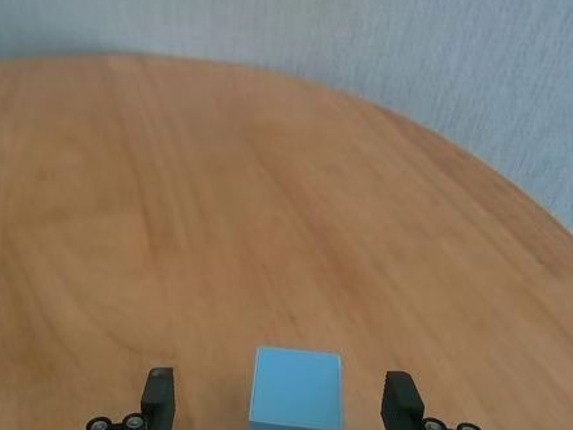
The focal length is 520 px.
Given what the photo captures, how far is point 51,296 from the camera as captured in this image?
23.1 centimetres

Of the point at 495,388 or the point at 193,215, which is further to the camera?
the point at 193,215

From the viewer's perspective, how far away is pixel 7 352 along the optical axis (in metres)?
0.204

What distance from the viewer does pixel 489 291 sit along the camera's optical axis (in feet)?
0.854

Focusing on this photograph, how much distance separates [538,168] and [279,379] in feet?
1.314

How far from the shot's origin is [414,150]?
0.365m

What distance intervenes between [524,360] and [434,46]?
0.289 metres

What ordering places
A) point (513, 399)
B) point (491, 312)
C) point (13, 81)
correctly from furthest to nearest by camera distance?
point (13, 81) → point (491, 312) → point (513, 399)

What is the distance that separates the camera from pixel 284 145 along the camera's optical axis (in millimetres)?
358

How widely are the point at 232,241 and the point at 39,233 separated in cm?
10.4

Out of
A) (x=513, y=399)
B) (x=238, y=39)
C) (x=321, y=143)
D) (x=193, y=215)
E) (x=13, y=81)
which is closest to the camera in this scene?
(x=513, y=399)

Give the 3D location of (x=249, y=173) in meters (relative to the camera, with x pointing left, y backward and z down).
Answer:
(0.024, -0.327, -0.026)

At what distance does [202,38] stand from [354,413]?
1.192 ft

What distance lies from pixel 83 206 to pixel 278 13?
246 millimetres

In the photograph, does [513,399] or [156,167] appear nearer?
[513,399]

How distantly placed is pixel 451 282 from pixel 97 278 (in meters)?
0.176

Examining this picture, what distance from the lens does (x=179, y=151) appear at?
1.122 ft

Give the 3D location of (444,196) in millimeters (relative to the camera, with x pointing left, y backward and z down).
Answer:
(-96, -323, -11)

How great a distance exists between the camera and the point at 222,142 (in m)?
0.355

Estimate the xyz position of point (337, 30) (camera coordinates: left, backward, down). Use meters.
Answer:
(-0.042, -0.439, -0.152)

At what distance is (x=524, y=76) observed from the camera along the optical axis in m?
0.441

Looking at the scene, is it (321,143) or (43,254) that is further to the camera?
(321,143)

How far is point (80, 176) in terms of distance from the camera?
12.20 inches
